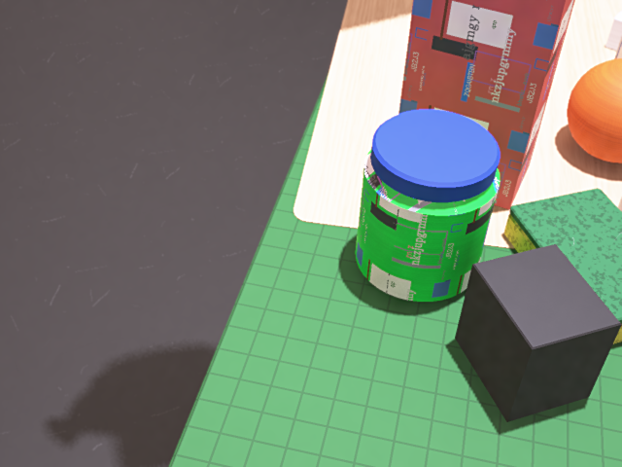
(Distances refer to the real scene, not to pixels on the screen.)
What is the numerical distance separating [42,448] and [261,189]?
0.728 metres

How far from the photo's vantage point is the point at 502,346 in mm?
446

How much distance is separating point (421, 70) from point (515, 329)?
206 millimetres

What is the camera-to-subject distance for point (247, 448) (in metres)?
0.443

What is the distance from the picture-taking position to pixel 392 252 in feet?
1.629

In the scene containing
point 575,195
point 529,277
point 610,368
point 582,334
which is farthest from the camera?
point 575,195

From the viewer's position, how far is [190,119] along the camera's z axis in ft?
6.440

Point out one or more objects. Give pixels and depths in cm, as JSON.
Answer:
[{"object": "jar", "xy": [426, 203], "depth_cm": 46.7}]

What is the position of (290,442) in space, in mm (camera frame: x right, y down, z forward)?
(-11, 114, 446)

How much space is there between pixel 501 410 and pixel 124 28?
2.024 meters

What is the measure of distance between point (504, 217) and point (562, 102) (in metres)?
0.169

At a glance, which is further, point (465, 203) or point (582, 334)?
point (465, 203)

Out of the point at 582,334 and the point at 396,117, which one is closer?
the point at 582,334

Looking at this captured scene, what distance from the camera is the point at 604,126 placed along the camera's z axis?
598mm

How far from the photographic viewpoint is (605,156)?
24.30 inches

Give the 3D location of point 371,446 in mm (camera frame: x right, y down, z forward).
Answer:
(33, 116, 446)

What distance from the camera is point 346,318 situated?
513 millimetres

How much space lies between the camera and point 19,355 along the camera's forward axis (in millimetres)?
1427
